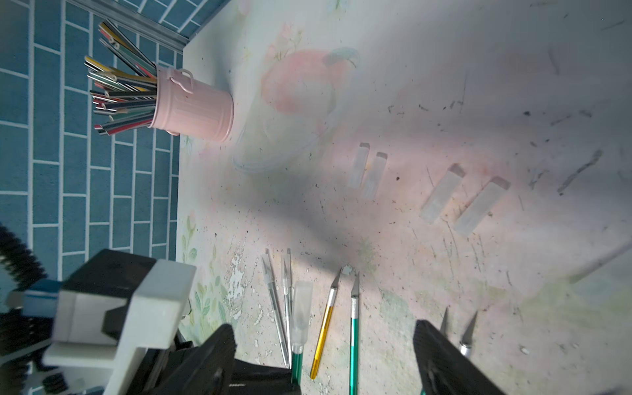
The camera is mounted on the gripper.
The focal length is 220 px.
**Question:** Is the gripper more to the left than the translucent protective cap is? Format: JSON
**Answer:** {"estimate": false}

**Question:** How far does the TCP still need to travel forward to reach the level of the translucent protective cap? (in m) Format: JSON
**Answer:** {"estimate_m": 0.134}

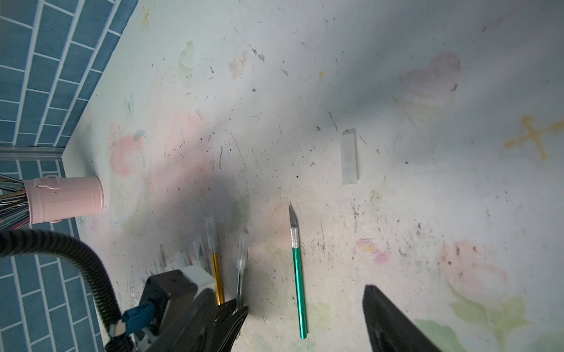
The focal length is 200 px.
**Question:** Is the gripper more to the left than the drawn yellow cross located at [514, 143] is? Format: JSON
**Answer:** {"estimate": true}

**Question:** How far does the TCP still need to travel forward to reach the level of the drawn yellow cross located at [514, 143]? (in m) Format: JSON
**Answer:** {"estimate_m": 0.064}

